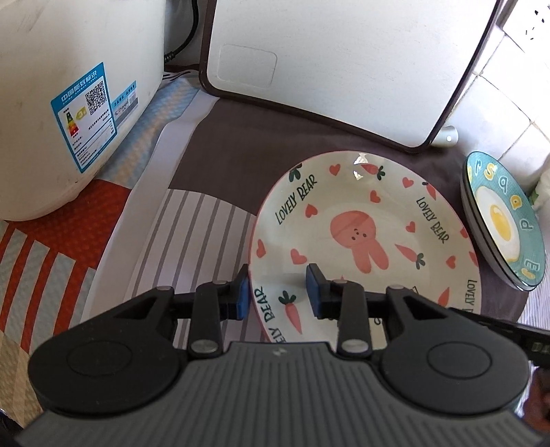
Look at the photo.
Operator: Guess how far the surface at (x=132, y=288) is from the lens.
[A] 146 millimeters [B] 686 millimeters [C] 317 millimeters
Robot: A
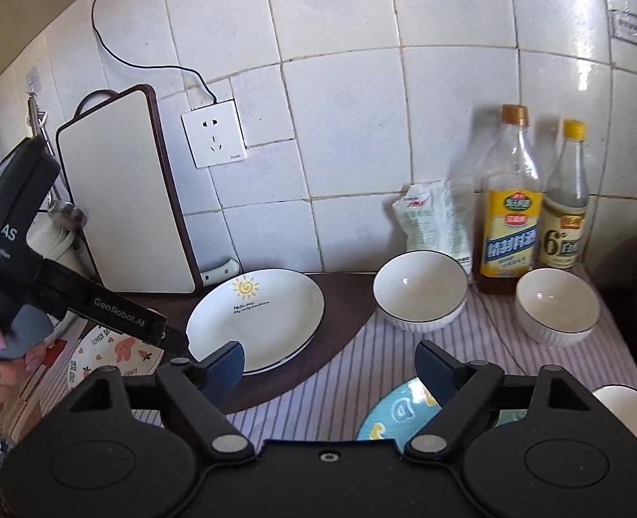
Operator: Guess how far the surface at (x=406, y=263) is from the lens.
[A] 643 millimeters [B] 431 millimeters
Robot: B
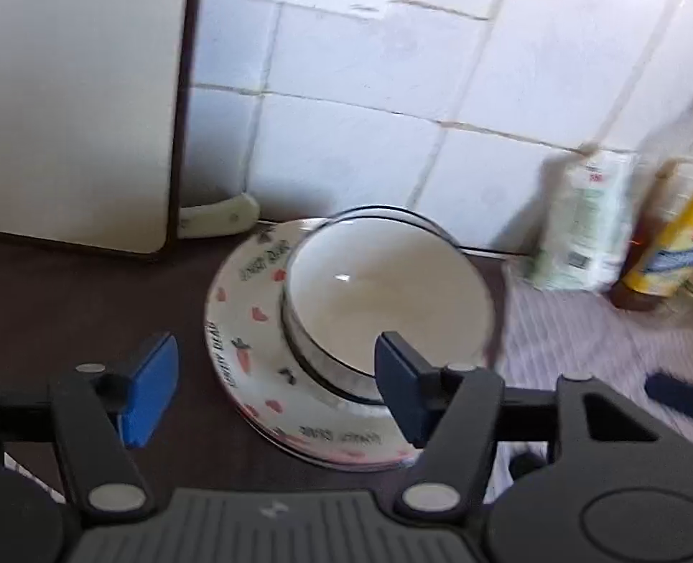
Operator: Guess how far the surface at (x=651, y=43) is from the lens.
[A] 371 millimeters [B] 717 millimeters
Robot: A
